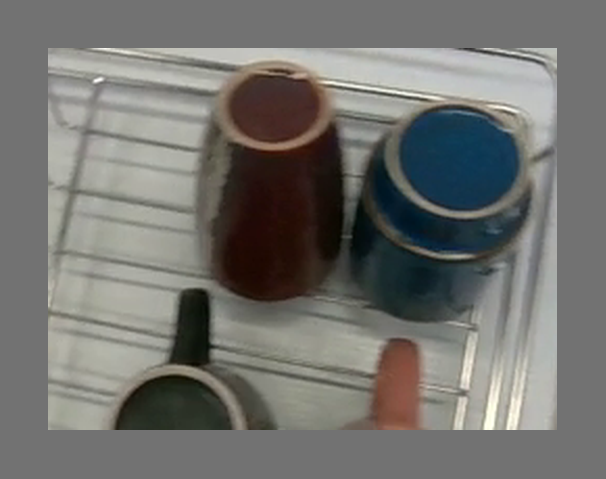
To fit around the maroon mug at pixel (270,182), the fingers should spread 2in.
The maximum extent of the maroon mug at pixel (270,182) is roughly 4in.
